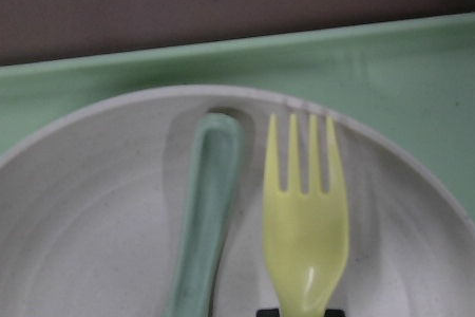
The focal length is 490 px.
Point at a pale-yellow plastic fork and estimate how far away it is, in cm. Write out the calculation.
Position in the image: (305, 218)
Edge pixels: (267, 266), (344, 266)
Apparent span = 344 − 267 = 77 px
Actual span ≈ 2.3 cm
Depth = focal length × actual span ÷ apparent span = 490 × 2.3 ÷ 77 = 14.6 cm
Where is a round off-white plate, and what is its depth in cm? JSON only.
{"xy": [49, 265], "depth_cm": 17.1}
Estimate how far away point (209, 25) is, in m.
0.17
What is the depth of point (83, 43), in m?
0.17
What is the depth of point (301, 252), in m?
0.15
